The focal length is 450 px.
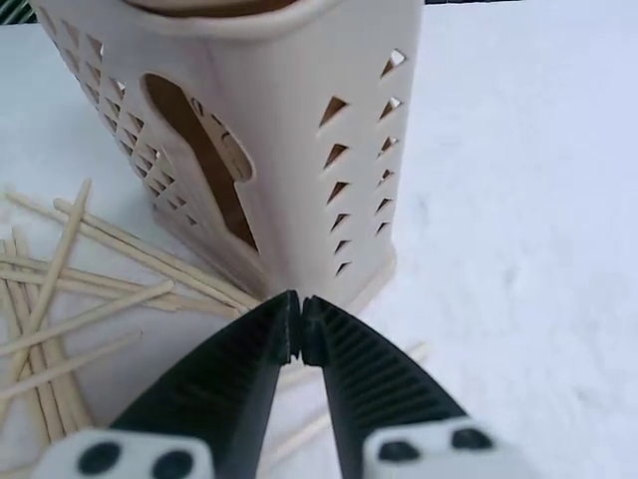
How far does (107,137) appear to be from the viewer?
0.323m

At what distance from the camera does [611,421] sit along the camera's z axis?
0.630 ft

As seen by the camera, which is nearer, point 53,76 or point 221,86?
point 221,86

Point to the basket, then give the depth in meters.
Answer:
(300, 120), 0.112 meters

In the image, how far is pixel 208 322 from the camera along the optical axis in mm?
232

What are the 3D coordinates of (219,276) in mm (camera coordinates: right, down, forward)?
(-60, 20, 246)

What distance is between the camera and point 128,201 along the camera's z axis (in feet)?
0.936

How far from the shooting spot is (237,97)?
0.106 meters

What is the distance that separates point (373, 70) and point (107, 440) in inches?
4.13

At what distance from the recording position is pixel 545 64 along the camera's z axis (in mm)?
336

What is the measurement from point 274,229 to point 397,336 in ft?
0.337

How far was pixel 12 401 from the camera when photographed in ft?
0.704

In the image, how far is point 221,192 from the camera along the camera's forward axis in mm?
171

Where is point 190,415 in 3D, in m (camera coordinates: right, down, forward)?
(-0.026, 0.033, 0.084)

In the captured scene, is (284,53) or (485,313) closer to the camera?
(284,53)

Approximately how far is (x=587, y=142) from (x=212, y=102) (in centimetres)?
26.3

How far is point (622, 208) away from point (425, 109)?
13.7 centimetres
